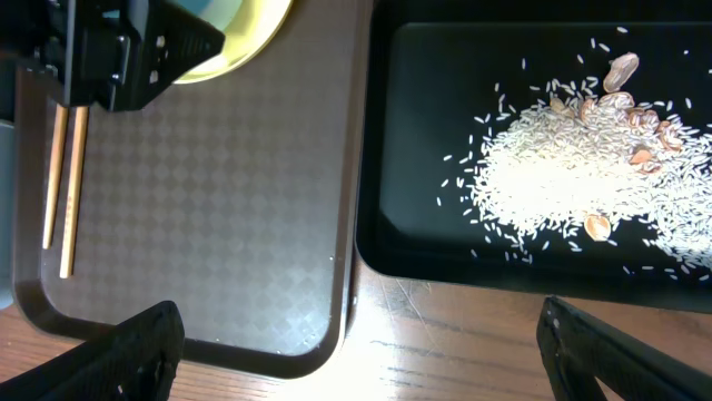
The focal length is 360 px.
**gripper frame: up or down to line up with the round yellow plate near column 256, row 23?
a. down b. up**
b.

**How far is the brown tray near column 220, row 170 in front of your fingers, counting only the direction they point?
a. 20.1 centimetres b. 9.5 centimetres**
a.

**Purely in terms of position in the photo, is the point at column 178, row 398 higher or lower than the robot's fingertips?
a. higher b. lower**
b.

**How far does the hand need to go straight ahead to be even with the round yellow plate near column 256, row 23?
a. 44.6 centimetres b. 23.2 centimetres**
b.

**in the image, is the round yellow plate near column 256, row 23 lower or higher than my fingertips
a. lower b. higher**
b.

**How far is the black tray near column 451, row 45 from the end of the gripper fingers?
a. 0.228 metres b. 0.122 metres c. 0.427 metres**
a.

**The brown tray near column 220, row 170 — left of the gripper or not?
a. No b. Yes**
b.

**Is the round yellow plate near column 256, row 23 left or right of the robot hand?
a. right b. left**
b.

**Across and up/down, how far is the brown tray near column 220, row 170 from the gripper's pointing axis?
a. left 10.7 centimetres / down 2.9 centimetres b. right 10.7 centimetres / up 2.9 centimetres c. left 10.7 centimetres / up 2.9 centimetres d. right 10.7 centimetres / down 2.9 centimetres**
a.

